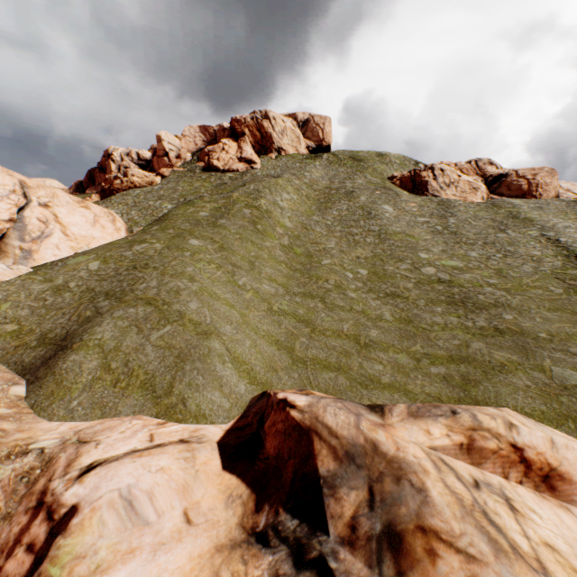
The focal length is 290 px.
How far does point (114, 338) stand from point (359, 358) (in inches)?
477

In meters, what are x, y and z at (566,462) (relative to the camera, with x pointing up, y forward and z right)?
(-5.25, 8.73, 8.41)

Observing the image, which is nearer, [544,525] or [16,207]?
[544,525]

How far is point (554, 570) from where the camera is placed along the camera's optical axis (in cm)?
573

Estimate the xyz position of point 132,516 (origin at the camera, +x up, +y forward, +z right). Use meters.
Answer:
(-5.37, 6.81, -3.69)

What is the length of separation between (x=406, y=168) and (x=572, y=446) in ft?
232

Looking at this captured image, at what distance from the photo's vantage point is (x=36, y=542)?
248 inches

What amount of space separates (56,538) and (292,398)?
20.5 ft

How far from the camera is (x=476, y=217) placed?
3688 centimetres

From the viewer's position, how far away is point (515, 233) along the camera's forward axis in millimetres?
30734

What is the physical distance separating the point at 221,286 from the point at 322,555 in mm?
14750

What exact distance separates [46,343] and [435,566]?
54.4ft

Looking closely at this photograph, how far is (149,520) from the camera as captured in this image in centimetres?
703

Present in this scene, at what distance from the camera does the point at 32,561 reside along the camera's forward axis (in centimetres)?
606

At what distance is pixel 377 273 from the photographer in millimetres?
25359

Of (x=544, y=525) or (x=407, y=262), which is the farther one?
(x=407, y=262)

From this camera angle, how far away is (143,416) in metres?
10.5

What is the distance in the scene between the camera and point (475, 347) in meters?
16.2

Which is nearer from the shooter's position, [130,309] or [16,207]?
[130,309]

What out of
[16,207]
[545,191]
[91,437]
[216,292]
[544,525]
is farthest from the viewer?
[545,191]

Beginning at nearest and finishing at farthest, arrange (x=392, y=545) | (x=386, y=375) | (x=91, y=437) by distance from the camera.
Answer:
(x=392, y=545) < (x=91, y=437) < (x=386, y=375)

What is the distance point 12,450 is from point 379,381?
13.7 m

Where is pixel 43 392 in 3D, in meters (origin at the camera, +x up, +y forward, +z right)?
(-3.87, 10.73, -9.11)
